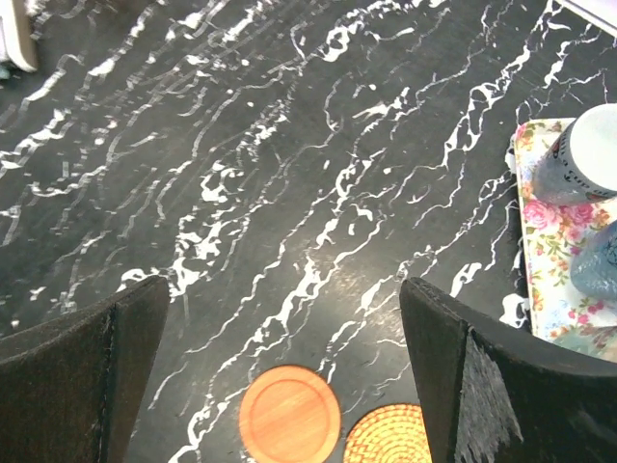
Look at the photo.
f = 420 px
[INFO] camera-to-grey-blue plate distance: grey-blue plate not found
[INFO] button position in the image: can't see any button
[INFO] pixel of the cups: (611,149)
